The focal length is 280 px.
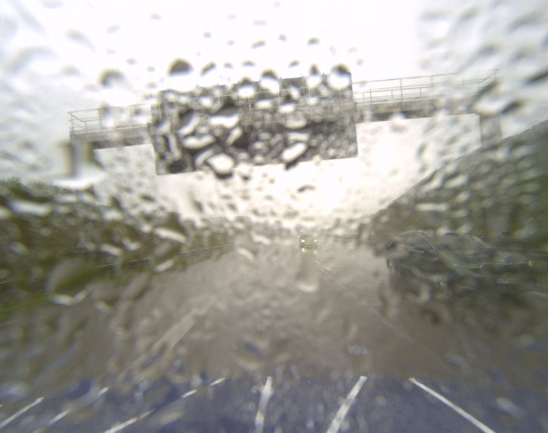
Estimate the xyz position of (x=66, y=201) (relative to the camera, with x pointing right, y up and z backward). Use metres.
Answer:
(-15.01, 0.97, -19.86)

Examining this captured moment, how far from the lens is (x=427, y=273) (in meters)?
8.41

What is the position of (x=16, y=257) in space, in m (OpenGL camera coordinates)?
(-10.41, -1.69, -10.94)

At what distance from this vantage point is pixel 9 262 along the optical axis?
1034 cm

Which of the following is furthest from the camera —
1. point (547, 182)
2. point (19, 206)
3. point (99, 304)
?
point (547, 182)

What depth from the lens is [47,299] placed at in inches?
356

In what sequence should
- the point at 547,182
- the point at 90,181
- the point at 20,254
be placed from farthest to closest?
the point at 547,182 → the point at 90,181 → the point at 20,254

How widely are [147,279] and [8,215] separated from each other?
9673mm

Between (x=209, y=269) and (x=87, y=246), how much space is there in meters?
6.28

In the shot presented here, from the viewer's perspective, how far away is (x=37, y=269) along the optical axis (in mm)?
10893

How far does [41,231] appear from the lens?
565 inches

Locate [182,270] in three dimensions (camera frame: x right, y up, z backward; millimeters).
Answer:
(-4641, -2788, -13752)

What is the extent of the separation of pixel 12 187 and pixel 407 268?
2044cm

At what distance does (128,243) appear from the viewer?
2032 cm

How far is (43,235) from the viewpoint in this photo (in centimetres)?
1407

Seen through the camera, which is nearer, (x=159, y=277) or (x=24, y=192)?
(x=159, y=277)

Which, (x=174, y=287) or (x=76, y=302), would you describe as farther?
(x=174, y=287)

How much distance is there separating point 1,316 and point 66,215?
15.4 m

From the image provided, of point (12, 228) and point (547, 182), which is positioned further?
point (547, 182)

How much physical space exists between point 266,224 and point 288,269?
3855 millimetres

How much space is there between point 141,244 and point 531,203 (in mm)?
56197

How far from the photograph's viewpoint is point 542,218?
3674 cm

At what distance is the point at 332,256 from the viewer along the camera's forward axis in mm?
19203
